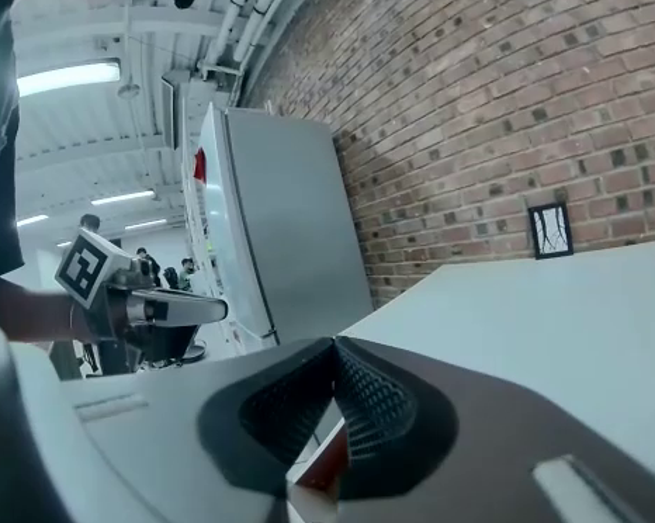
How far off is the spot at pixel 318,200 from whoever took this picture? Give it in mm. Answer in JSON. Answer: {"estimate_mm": 863}
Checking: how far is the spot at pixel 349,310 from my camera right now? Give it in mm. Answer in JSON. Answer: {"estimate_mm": 943}
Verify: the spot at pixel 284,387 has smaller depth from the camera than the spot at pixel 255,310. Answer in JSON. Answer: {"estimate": true}
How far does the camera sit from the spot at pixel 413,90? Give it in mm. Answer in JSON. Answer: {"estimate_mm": 608}
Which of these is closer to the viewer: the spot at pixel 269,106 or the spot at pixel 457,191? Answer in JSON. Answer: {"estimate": "spot at pixel 457,191"}
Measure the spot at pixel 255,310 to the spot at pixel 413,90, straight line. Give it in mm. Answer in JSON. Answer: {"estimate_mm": 984}
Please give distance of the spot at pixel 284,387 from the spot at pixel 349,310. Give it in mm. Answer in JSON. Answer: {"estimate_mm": 892}
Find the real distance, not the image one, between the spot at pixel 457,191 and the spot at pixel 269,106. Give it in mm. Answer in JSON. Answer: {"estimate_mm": 1417}
